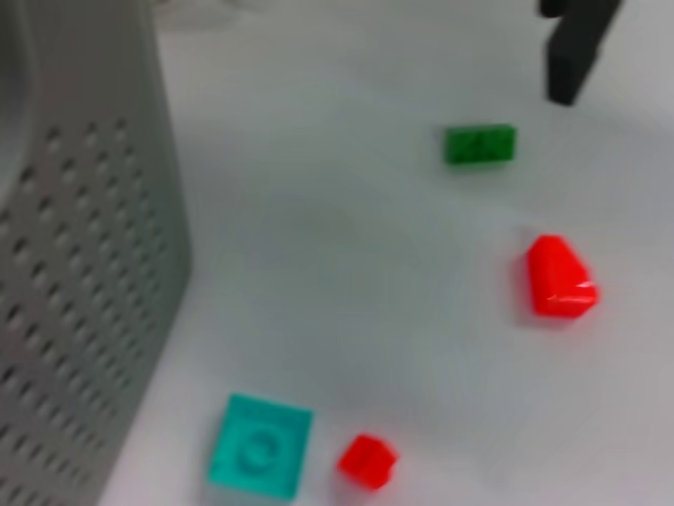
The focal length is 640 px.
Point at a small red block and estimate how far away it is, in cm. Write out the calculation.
Location: (368, 461)
Edge pixels: (348, 447), (391, 478)
Size in pixels = sqrt((391 - 348)**2 + (478 - 447)**2) = 53 px
Real size ~ 1.9 cm
Depth = focal length * real size / size in pixels = 640 * 1.9 / 53 = 22.9 cm
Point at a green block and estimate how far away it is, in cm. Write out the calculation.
Location: (479, 144)
Edge pixels: (445, 146), (515, 142)
Size in pixels = sqrt((515 - 445)**2 + (146 - 142)**2) = 70 px
Real size ~ 3.3 cm
Depth = focal length * real size / size in pixels = 640 * 3.3 / 70 = 30.2 cm
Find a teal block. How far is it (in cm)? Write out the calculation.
Location: (260, 446)
Edge pixels: (215, 440), (303, 459)
Size in pixels = sqrt((303 - 215)**2 + (459 - 440)**2) = 90 px
Real size ~ 3.3 cm
Depth = focal length * real size / size in pixels = 640 * 3.3 / 90 = 23.5 cm
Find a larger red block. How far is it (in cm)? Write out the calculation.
Location: (558, 276)
Edge pixels: (554, 235), (568, 317)
Size in pixels = sqrt((568 - 554)**2 + (317 - 235)**2) = 83 px
Real size ~ 3.5 cm
Depth = focal length * real size / size in pixels = 640 * 3.5 / 83 = 27.0 cm
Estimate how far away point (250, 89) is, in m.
0.319
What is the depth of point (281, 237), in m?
0.281
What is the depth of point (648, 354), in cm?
26.8
